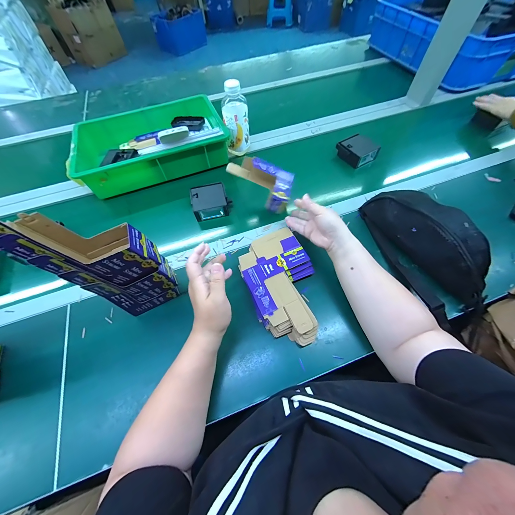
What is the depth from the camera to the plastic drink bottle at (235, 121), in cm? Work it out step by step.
Edges: (232, 78), (240, 156)
Real span across the view ~ 22.6 cm
Apparent span = sqrt((240 - 232)**2 + (156 - 78)**2) = 78 px
Focal length ~ 220 px
Depth = focal length * real span / apparent span = 220 * 22.6 / 78 = 63.7 cm
